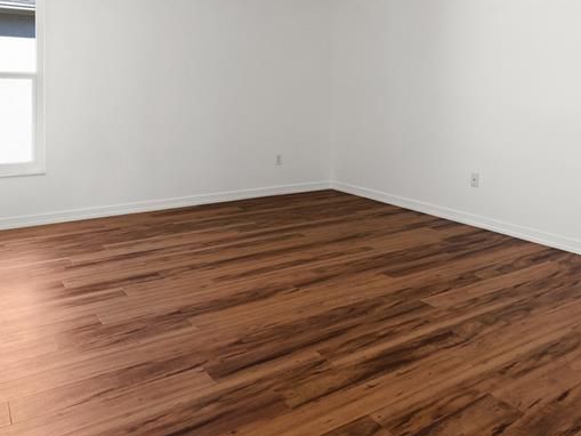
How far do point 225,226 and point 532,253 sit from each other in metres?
2.47

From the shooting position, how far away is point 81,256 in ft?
13.4

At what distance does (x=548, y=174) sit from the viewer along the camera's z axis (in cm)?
434

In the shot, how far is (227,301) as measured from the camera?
3216 mm

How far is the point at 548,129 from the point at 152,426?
3.61 metres

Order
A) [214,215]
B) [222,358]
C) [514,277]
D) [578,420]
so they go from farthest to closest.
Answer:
1. [214,215]
2. [514,277]
3. [222,358]
4. [578,420]

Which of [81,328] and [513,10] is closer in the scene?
[81,328]

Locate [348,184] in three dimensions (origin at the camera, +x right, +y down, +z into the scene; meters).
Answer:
(0.68, -0.40, 6.56)

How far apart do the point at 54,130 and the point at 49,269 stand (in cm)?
171

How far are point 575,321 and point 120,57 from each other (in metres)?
4.27

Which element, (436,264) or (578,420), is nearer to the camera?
(578,420)

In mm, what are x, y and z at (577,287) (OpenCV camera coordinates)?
(1731, 411, 3429)

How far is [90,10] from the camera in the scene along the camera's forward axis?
16.3 feet

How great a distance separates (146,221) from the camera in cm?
513

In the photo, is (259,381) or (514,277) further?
(514,277)

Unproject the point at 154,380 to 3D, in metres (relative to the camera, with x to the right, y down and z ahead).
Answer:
(-0.54, 0.65, 2.36)

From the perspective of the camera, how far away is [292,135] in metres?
6.43

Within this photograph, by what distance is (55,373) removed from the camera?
95.2 inches

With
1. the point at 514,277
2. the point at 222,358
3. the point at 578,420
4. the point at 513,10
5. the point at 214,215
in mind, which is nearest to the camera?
the point at 578,420

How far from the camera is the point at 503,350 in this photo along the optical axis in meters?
2.58

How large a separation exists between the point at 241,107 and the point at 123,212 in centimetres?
162

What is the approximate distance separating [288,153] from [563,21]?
3200 mm

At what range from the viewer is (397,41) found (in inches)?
220
